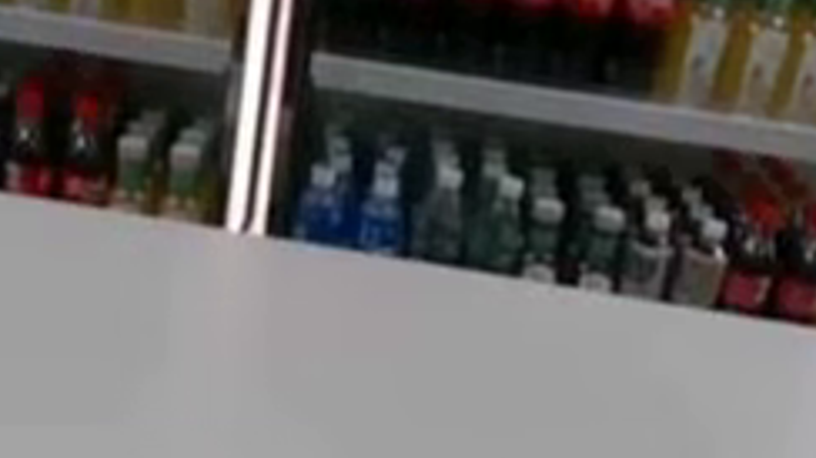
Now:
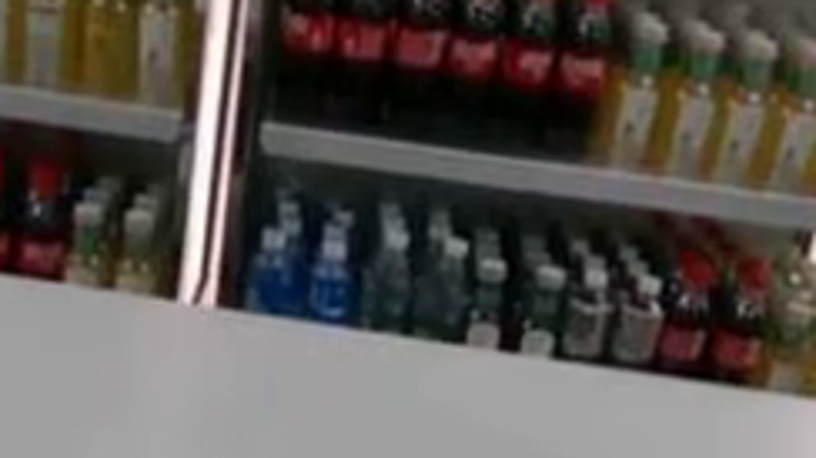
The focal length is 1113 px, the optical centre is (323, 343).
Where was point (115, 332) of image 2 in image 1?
[167, 262]
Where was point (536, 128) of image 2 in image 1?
[598, 62]
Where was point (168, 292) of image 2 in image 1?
[215, 222]
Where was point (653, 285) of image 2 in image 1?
[718, 229]
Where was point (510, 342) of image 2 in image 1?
[567, 283]
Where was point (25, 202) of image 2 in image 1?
[68, 135]
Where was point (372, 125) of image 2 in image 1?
[428, 57]
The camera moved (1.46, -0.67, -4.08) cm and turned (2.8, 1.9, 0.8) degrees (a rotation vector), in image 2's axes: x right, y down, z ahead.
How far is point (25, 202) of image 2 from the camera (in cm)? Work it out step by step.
Same point in image 1: (68, 135)
Lens distortion: small
Corrected for the turn = (68, 135) rotated by (-2.8, -1.9, -0.8) degrees = (28, 193)
Disparity in y = 193 - 202 = -9 px, too small to triangulate
Estimated depth ≈ 149.8 cm
